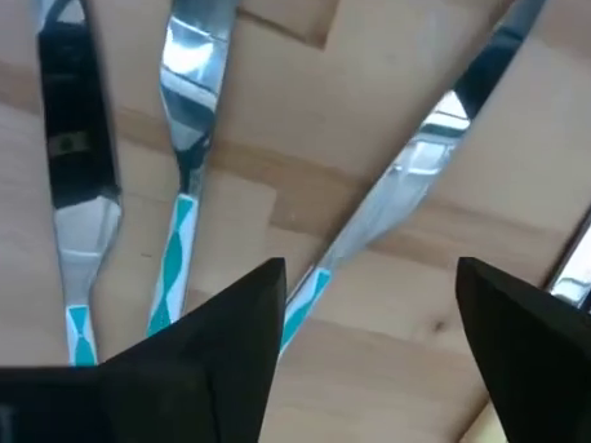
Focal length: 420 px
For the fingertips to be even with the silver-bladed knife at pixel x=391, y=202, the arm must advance 4.1 cm.
